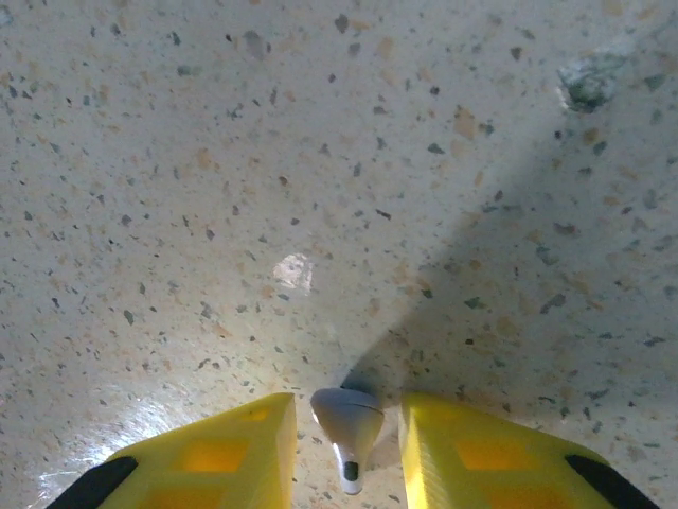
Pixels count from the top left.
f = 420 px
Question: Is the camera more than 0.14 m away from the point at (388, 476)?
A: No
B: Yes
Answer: A

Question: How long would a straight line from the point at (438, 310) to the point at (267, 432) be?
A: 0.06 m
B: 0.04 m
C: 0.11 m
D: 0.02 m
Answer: B

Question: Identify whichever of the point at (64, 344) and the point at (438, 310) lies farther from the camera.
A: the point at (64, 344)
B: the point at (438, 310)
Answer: A

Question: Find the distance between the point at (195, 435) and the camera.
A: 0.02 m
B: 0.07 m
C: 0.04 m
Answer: B

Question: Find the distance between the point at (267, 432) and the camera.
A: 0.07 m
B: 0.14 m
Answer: A

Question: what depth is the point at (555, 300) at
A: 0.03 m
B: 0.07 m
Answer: B

